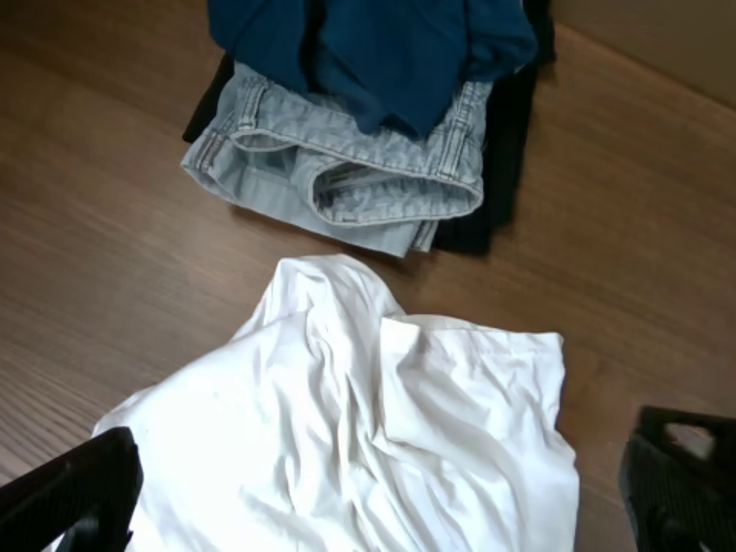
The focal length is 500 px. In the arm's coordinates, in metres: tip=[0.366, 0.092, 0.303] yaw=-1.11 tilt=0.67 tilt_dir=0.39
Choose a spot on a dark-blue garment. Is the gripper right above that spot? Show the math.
Dark-blue garment: at (377, 52)
Spot straight below the gripper: (361, 401)
Gap right in the image ≈ 0.006 m
Gap up in the image ≈ 0.238 m
Image right, in the arm's axes = (cos(yaw), sin(yaw)) = (cos(-1.11), sin(-1.11)) = (0.445, -0.896)
Image up, in the arm's axes = (-sin(yaw), cos(yaw)) = (0.896, 0.445)
Move = gap right · image right + gap up · image up = 0.006 · (0.445, -0.896) + 0.238 · (0.896, 0.445) = (0.216, 0.101) m
New position = tip + move = (0.366, 0.092) + (0.216, 0.101) = (0.582, 0.193) m
Length of the move = √(0.216² + 0.101²) = 0.238 m
Lined up (within 0.02 m)? 0.238 ≥ 0.02, so no
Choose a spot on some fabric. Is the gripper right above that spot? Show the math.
Fabric: at (350, 434)
Spot straight below the gripper: (361, 401)
Gap right in the image ≈ -0.008 m
Gap up in the image ≈ -0.023 m
Image right, in the arm's axes = (cos(yaw), sin(yaw)) = (cos(-1.11), sin(-1.11)) = (0.445, -0.896)
Image up, in the arm's axes = (-sin(yaw), cos(yaw)) = (0.896, 0.445)
Move = gap right · image right + gap up · image up = -0.008 · (0.445, -0.896) + (-0.023) · (0.896, 0.445) = (-0.024, -0.003) m
New position = tip + move = (0.366, 0.092) + (-0.024, -0.003) = (0.342, 0.089) m
Length of the move = √((-0.024)² + (-0.003)²) = 0.024 m
Lined up (within 0.02 m)? 0.024 ≥ 0.02, so no
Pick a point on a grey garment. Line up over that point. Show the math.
Grey garment: at (282, 155)
Spot straight below the gripper: (361, 401)
Gap right in the image ≈ -0.064 m
Gap up in the image ≈ 0.185 m
Image right, in the arm's axes = (cos(yaw), sin(yaw)) = (cos(-1.11), sin(-1.11)) = (0.445, -0.896)
Image up, in the arm's axes = (-sin(yaw), cos(yaw)) = (0.896, 0.445)
Move = gap right · image right + gap up · image up = -0.064 · (0.445, -0.896) + 0.185 · (0.896, 0.445) = (0.137, 0.140) m
New position = tip + move = (0.366, 0.092) + (0.137, 0.140) = (0.503, 0.232) m
Length of the move = √(0.137² + 0.140²) = 0.196 m
Lined up before moving (within 0.02 m)? 0.196 ≥ 0.02, so no
